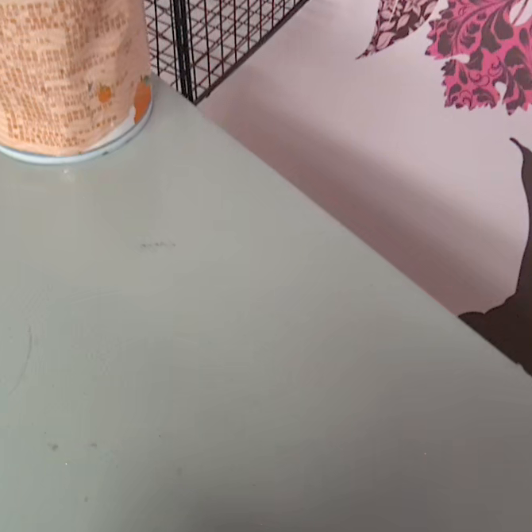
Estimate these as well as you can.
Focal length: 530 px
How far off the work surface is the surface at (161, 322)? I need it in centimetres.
0.0 centimeters
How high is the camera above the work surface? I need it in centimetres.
13.5 centimeters
